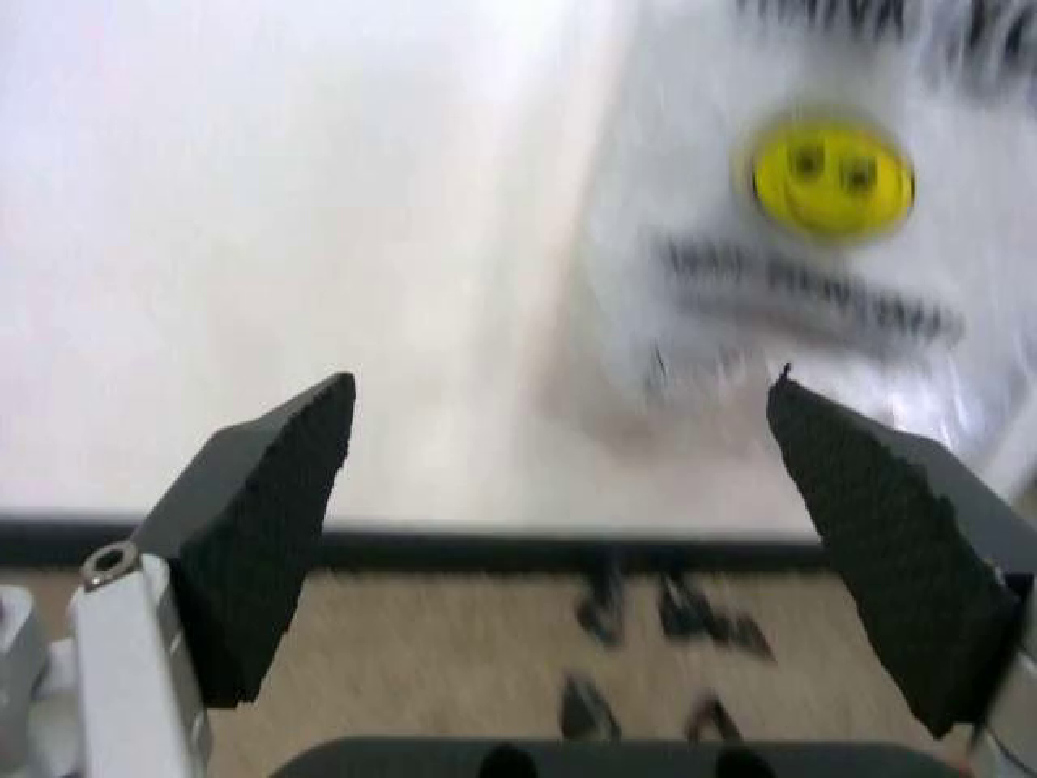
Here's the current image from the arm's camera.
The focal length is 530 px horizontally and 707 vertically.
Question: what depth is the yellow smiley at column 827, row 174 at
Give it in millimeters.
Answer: About 360 millimeters.

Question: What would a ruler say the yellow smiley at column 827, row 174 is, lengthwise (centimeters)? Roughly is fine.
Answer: About 11 centimeters.

